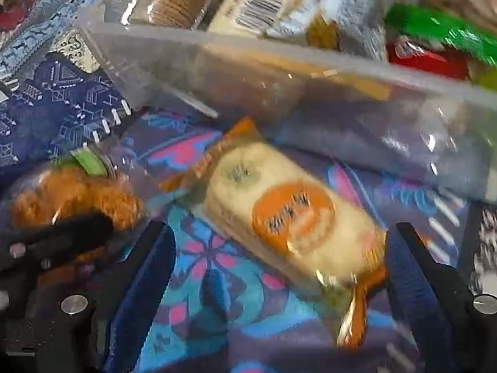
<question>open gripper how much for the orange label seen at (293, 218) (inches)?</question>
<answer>1.2</answer>
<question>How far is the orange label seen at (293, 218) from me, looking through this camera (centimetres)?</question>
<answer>13.6</answer>
